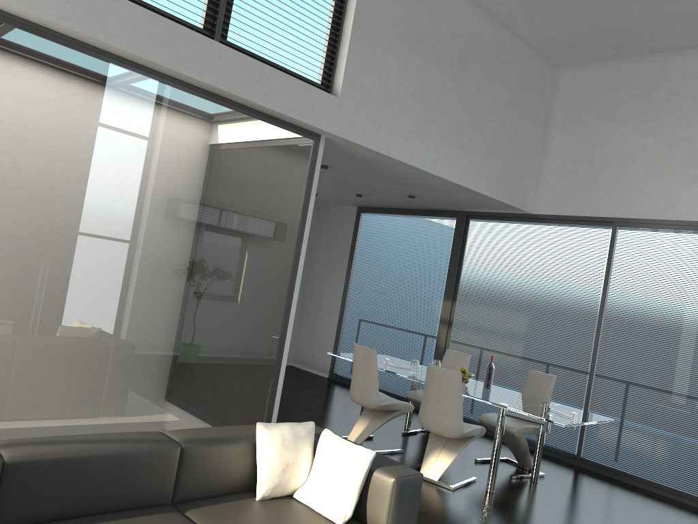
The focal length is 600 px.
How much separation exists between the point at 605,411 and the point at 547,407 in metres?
1.47

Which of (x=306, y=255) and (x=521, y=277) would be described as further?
(x=306, y=255)

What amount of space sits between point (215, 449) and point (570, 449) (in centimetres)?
486

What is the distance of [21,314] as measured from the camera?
360 centimetres

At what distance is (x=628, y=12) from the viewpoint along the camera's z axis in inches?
227

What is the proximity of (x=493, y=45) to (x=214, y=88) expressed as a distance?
3.46 metres

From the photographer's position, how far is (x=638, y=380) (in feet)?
20.2

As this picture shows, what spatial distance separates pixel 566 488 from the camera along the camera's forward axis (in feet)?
18.2

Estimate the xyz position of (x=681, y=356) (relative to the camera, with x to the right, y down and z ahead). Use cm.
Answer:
(326, 92, 592)

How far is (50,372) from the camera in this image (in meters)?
3.75

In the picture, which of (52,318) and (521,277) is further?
(521,277)

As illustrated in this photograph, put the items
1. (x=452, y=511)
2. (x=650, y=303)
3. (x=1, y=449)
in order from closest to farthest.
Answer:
(x=1, y=449) → (x=452, y=511) → (x=650, y=303)

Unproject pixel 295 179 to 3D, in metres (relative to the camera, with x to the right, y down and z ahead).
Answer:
(-0.44, -0.68, 4.93)

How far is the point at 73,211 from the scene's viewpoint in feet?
12.3

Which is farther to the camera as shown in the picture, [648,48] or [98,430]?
[648,48]

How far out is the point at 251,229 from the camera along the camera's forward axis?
184 inches

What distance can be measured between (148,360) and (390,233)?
522 cm

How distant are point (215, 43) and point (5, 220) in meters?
1.77

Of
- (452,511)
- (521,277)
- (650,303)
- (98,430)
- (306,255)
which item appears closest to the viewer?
(98,430)

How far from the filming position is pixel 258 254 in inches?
187

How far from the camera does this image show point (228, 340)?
15.2 ft

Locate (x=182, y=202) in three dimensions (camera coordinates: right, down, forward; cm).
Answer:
(-117, -41, 425)

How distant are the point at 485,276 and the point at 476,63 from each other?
2674 mm
